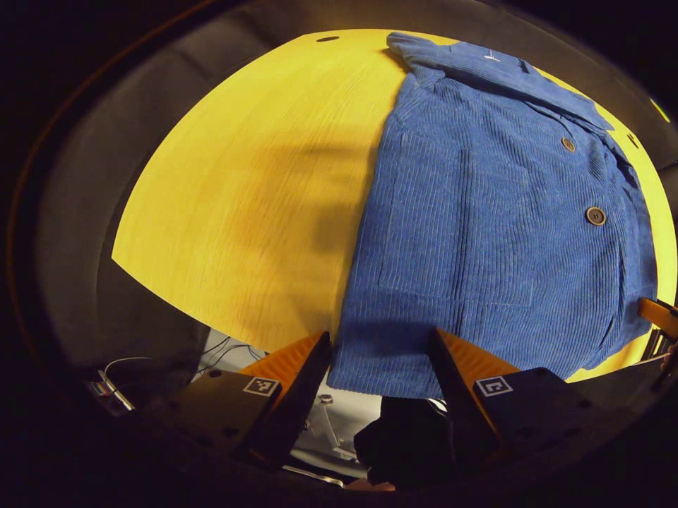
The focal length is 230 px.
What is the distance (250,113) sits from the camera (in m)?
0.219

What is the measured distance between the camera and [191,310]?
18.2cm

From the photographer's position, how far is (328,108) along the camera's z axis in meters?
0.193

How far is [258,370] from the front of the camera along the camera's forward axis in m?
0.097

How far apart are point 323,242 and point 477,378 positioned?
0.137 m

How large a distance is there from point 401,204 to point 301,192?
0.081 m

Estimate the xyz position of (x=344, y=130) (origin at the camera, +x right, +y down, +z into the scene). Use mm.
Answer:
(0, -129, 181)

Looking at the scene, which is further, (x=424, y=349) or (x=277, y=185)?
(x=277, y=185)

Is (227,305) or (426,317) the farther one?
(227,305)

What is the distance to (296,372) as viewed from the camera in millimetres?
96

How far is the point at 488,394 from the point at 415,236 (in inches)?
4.55

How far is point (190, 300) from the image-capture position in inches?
7.23

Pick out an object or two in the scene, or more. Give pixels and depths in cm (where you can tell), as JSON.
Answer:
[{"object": "pale floor", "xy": [342, 430]}, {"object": "blue corduroy jacket", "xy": [490, 212], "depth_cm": 13.5}, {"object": "wooden table", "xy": [244, 198], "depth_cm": 18.8}]

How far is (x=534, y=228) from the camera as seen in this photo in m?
0.125

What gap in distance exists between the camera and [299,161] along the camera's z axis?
18.3cm

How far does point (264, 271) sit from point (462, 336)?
0.507 ft

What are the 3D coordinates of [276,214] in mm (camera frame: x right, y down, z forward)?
(-52, -36, 177)
